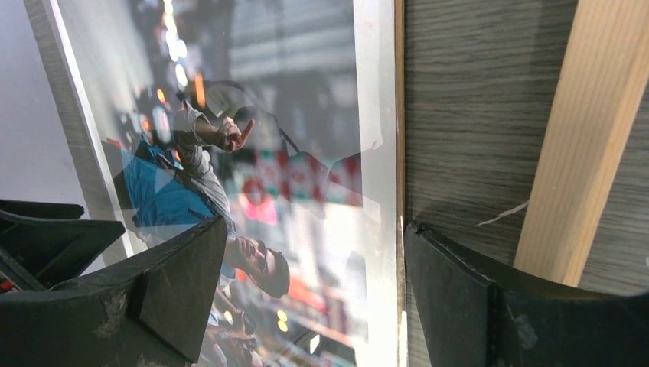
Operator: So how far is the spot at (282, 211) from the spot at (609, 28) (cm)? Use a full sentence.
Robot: As the crow flies, the spot at (282, 211) to the spot at (609, 28) is 15.1cm.
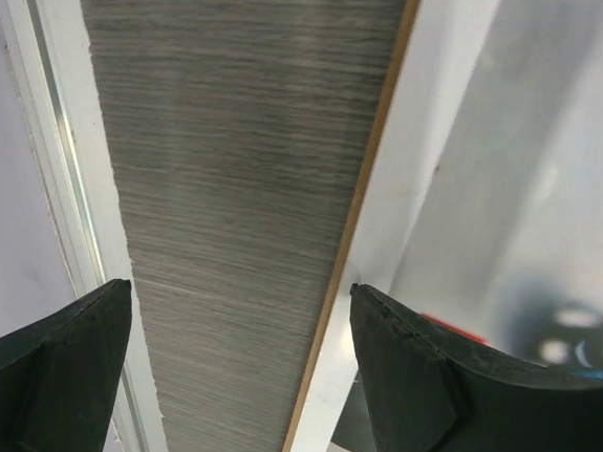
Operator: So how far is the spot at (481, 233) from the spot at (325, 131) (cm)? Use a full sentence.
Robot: As the crow flies, the spot at (481, 233) to the spot at (325, 131) is 5.5cm.
